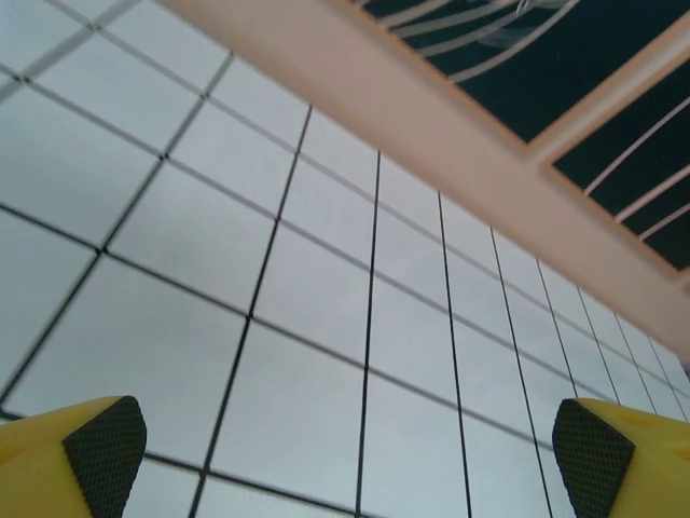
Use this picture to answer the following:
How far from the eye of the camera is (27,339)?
0.209 metres

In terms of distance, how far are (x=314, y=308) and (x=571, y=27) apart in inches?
14.99

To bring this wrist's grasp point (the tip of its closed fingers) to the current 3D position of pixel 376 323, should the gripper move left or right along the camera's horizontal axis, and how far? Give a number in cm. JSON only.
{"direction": "right", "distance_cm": 2.7}

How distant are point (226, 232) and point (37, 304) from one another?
0.131 meters

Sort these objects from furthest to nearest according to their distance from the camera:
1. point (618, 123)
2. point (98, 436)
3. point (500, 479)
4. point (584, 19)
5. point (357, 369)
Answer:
1. point (618, 123)
2. point (584, 19)
3. point (500, 479)
4. point (357, 369)
5. point (98, 436)

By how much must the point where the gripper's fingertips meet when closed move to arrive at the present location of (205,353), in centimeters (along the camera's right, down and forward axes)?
(-8.5, 2.2, 16.5)

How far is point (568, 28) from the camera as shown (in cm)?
42.3

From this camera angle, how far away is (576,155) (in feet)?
1.714

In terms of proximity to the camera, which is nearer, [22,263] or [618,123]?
[22,263]

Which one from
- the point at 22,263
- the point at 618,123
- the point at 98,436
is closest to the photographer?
the point at 98,436

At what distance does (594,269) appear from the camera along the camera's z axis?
2.147 ft

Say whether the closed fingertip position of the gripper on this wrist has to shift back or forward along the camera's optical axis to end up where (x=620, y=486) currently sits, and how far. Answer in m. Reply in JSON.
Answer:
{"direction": "back", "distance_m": 0.021}

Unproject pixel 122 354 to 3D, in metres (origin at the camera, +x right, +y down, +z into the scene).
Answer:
(-0.120, 0.051, 0.231)

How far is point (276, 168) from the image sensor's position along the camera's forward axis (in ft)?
1.291

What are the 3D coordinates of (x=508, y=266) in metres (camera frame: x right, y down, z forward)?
(0.221, 0.006, 0.568)

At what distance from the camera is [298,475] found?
251 millimetres

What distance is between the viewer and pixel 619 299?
0.696 meters

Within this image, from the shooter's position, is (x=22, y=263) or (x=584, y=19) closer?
(x=22, y=263)

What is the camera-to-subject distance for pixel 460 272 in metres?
0.487

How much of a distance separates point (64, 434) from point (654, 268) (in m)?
0.773

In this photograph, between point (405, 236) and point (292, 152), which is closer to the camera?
point (292, 152)

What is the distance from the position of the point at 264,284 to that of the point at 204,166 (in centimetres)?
11.1

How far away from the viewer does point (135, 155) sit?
0.308 metres

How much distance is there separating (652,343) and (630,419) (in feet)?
2.728

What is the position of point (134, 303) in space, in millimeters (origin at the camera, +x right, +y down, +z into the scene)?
(-123, 25, 250)

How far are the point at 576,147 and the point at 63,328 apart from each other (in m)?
0.550

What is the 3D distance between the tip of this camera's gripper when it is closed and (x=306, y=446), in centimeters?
19.0
